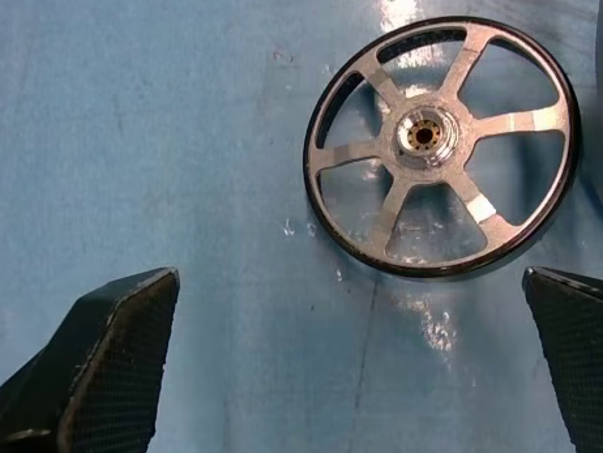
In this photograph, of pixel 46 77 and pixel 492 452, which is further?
pixel 46 77

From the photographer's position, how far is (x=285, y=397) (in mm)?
175

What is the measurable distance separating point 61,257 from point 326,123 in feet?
0.367

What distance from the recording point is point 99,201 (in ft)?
0.648

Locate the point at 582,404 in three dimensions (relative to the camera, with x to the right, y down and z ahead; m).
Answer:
(0.047, 0.029, 0.083)

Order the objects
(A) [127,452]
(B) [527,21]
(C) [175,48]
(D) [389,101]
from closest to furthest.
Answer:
1. (A) [127,452]
2. (D) [389,101]
3. (B) [527,21]
4. (C) [175,48]

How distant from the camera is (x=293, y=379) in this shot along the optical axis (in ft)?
0.576

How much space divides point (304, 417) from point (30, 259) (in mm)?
120

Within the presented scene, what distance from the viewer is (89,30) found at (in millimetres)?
211

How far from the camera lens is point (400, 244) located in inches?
6.93

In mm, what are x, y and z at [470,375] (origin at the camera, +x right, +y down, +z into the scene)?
(55, 49, 166)

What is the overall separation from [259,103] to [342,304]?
0.080 metres

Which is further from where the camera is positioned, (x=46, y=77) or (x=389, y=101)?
(x=46, y=77)

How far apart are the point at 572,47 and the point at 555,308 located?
123mm

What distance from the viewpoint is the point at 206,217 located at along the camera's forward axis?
0.189 metres

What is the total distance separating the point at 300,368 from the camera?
0.576 feet

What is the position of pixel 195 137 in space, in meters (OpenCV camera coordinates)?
(-0.040, -0.033, 0.195)

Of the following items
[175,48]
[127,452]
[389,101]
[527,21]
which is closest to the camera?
[127,452]

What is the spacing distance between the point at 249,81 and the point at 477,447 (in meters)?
0.150

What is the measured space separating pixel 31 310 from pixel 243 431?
9.3 cm

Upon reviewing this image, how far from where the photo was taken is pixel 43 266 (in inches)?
7.76

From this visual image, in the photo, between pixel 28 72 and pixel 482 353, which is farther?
pixel 28 72

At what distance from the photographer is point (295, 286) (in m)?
0.180
